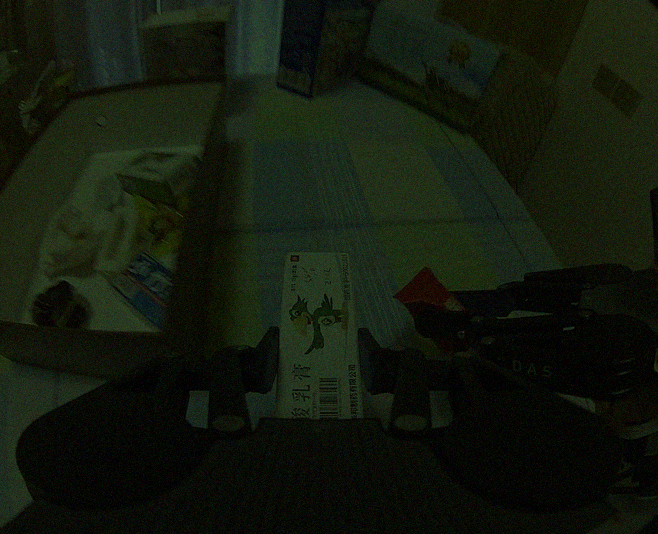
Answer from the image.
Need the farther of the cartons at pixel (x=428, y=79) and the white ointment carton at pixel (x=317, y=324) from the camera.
cartons
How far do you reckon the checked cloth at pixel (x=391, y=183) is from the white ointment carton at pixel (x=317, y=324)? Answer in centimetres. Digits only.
34.0
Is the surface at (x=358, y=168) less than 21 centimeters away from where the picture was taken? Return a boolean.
False
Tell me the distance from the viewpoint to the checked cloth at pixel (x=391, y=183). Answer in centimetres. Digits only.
42.9
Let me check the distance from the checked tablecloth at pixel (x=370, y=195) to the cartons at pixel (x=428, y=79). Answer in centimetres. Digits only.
34.3
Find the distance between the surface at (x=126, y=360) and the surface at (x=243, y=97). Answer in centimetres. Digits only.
52.0
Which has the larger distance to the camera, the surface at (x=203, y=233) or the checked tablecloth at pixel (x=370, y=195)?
checked tablecloth at pixel (x=370, y=195)
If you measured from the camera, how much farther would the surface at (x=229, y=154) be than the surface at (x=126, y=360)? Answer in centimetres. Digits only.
24.2
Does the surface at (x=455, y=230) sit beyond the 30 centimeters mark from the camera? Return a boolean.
True
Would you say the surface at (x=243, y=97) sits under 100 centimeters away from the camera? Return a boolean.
True
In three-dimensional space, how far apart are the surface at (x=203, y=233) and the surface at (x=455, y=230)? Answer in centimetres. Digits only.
31.9
